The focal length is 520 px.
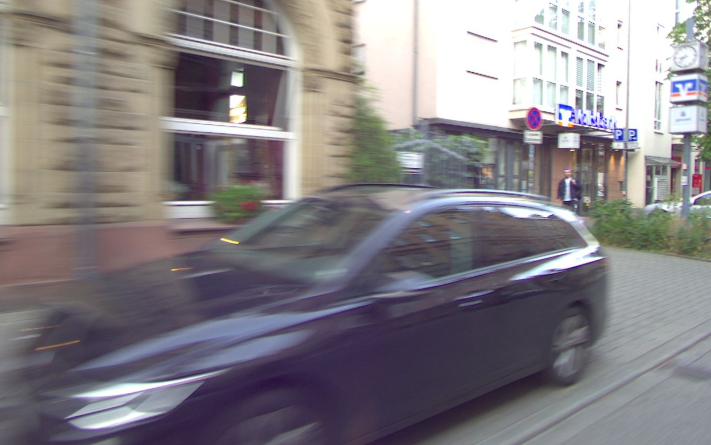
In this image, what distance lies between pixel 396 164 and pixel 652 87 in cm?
2245

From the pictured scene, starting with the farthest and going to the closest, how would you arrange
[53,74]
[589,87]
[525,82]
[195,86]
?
[589,87] > [525,82] > [195,86] > [53,74]

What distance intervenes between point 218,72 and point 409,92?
845 centimetres

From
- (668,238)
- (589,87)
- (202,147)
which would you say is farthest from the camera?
(589,87)

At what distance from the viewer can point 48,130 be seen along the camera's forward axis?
193 inches

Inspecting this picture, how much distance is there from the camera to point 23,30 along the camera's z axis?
4.71 m

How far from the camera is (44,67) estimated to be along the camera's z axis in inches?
191

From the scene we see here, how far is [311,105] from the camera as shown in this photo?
6896 millimetres

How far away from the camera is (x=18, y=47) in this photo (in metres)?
4.73

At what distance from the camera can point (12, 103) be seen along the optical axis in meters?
4.76

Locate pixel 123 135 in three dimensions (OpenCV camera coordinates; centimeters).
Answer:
(-238, -85, 533)

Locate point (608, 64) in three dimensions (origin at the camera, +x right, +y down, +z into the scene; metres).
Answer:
(10.63, -6.36, 21.48)

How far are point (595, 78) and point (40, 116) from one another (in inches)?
828

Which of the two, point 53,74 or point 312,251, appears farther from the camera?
point 53,74

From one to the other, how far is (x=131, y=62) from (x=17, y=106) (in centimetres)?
111

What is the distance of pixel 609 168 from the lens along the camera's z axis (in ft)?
77.5

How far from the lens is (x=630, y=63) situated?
80.7 feet

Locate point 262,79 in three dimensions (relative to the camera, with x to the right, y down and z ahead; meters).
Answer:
(-1.29, -1.90, 7.11)

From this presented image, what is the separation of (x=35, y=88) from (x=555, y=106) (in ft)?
55.5

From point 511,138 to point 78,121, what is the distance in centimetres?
1580

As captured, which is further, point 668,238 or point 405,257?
point 668,238

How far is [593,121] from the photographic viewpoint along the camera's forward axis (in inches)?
760
